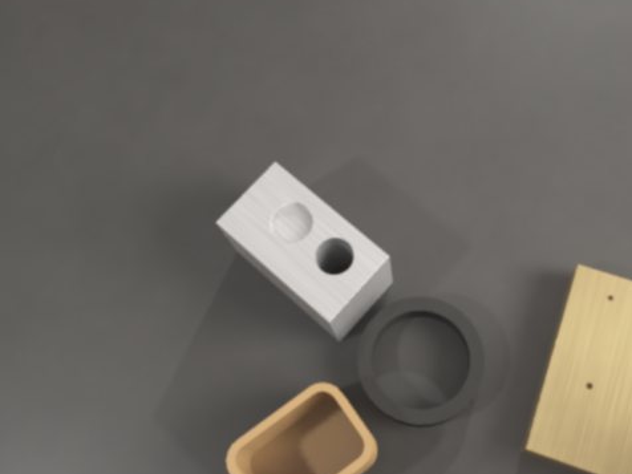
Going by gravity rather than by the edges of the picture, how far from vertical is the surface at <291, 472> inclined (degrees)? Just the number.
90

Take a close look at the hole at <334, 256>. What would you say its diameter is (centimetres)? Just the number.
2.9

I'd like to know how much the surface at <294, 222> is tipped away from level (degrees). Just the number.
0

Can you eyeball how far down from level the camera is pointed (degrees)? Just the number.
70

